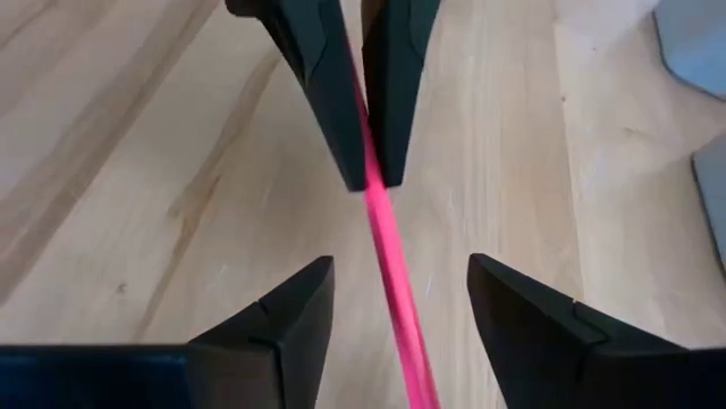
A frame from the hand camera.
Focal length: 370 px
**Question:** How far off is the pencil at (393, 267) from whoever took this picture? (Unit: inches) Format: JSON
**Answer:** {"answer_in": 3.7}

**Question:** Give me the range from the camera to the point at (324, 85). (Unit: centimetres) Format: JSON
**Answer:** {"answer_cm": 9.6}

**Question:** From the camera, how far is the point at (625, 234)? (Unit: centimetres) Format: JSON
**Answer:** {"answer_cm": 21.1}

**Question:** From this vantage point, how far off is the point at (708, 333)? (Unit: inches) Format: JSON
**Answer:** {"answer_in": 7.5}

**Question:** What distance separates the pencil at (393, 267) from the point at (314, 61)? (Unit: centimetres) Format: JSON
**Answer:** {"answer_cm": 5.6}

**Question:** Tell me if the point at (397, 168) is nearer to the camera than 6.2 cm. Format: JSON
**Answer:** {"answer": false}

